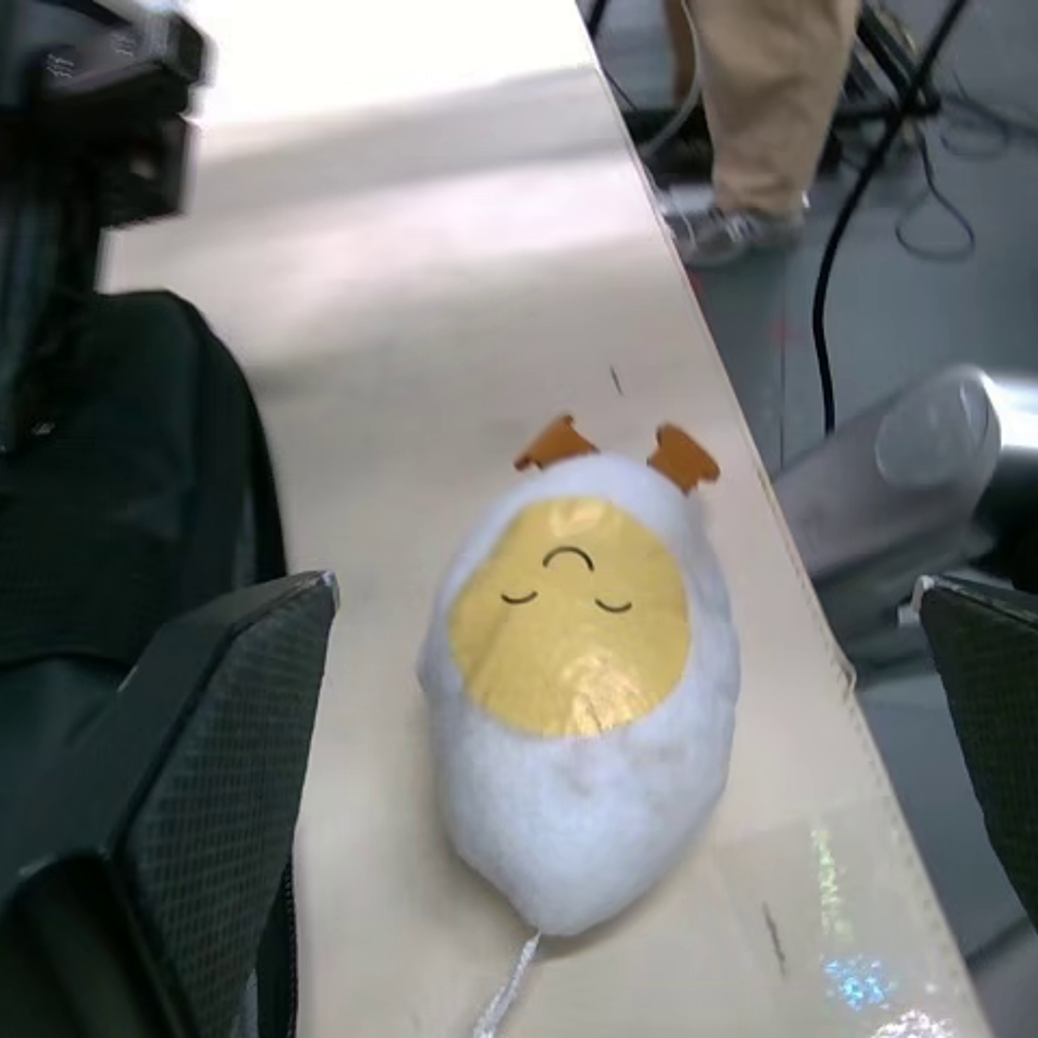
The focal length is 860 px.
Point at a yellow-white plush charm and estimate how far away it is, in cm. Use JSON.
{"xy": [578, 669], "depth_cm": 16.8}
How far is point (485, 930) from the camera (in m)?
0.180
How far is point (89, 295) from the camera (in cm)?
22.8
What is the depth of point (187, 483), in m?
0.222
